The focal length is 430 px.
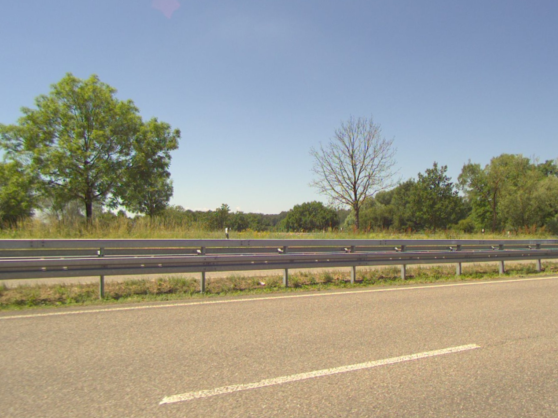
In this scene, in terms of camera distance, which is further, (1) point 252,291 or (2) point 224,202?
(2) point 224,202

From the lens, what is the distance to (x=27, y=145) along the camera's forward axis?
24.2m

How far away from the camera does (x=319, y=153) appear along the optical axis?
1447 inches

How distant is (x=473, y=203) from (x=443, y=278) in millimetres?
71428

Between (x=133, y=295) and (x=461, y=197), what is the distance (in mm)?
51264

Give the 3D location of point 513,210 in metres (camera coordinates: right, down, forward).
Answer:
(28.07, 0.13, 52.67)

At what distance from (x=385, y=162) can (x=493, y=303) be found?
88.0ft

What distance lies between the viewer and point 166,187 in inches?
1791

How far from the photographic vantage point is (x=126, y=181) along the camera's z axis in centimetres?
2509

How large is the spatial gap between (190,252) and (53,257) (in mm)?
2432

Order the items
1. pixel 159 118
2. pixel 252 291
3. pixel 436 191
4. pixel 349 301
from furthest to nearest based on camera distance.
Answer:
1. pixel 436 191
2. pixel 159 118
3. pixel 252 291
4. pixel 349 301

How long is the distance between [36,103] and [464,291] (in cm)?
2292

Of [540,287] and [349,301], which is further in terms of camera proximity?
[540,287]

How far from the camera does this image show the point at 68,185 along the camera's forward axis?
2387 cm

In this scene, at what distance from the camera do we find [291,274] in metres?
10.6

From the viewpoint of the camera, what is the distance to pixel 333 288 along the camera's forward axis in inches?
353

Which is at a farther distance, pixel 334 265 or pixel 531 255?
pixel 531 255

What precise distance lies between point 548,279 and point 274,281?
23.4 ft

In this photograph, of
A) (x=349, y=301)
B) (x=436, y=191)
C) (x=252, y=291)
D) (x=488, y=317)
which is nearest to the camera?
(x=488, y=317)

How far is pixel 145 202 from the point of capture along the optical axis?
147 ft

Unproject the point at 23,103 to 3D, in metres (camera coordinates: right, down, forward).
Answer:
(-13.92, -5.50, 23.33)

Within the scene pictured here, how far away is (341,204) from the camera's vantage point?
121 feet

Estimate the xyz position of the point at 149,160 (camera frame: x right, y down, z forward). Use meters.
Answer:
(-7.88, -2.80, 26.11)
